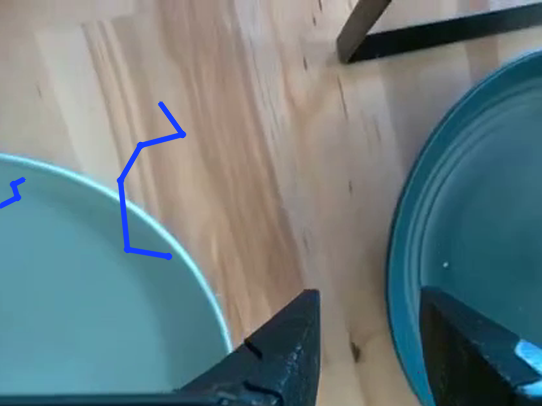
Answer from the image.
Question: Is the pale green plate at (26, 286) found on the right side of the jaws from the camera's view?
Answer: No.

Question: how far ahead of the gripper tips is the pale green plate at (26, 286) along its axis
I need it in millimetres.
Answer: 57

